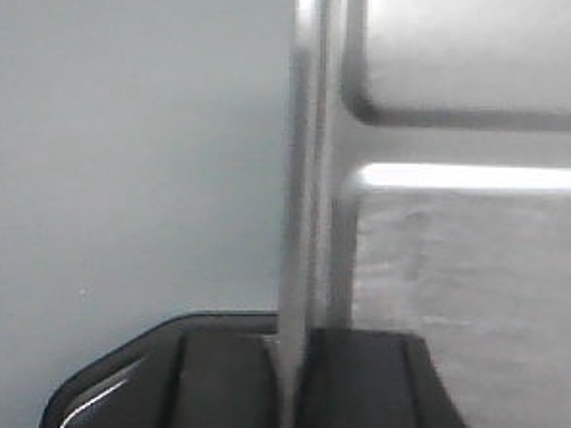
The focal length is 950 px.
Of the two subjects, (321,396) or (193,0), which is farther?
(193,0)

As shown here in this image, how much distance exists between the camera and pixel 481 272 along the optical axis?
12.6 centimetres

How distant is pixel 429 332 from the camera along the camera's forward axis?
5.01 inches

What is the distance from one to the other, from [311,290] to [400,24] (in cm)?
3.5

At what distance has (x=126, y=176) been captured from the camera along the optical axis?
0.930 m

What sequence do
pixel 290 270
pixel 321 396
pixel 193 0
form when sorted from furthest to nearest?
pixel 193 0
pixel 290 270
pixel 321 396

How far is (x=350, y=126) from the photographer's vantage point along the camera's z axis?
0.393 feet

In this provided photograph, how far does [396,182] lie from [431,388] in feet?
0.098

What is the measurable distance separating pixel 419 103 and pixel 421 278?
0.023m

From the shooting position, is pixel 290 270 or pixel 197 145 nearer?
pixel 290 270

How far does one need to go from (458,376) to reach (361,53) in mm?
46

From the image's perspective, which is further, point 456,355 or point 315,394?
point 456,355

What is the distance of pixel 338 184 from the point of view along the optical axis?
12.1 centimetres

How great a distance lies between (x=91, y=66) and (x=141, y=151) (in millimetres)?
95

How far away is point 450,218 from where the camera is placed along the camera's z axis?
12.3 centimetres

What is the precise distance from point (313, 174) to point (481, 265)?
26mm

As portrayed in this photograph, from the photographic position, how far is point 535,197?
0.124 m

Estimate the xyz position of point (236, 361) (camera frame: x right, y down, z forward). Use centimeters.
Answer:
(-0.5, 1.6, 10.6)

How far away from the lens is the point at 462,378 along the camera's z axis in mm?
130

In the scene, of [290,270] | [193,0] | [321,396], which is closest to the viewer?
[321,396]

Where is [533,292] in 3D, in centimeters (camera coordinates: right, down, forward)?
(3.3, 1.0, 12.7)

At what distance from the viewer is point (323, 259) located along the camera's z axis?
0.122 metres

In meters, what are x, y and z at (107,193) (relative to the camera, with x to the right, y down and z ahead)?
(-0.174, -0.020, 0.929)
